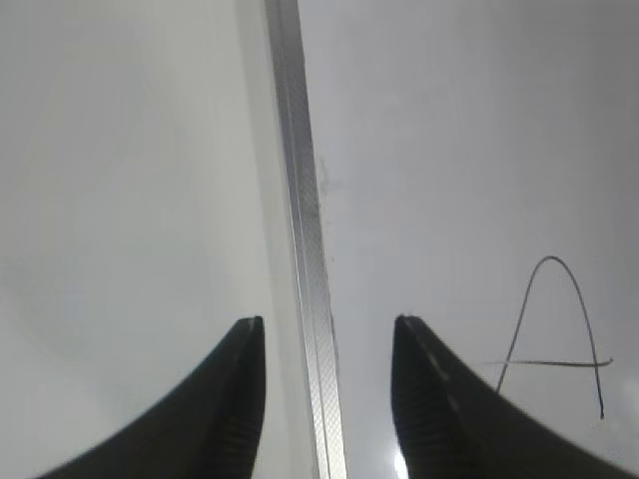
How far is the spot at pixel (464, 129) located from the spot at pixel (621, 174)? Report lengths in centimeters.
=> 10.8 centimeters
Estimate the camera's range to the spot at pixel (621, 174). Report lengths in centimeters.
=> 31.9 centimeters
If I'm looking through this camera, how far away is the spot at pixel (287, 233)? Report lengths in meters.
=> 0.314 meters
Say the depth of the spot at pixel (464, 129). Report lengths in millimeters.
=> 308 millimeters
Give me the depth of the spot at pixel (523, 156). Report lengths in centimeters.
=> 31.3 centimeters
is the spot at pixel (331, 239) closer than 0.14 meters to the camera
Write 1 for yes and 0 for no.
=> 0
